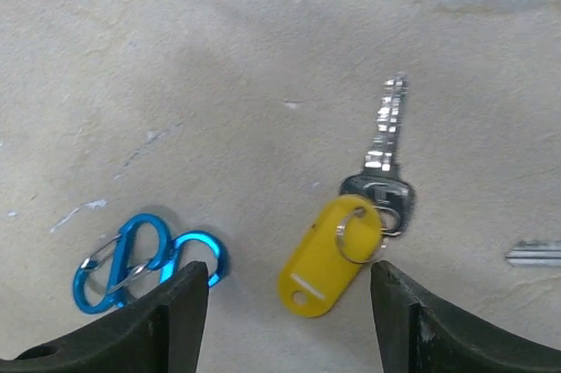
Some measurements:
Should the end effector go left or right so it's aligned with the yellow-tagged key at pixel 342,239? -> right
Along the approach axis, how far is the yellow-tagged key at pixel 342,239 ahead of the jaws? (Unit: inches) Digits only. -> 0.3
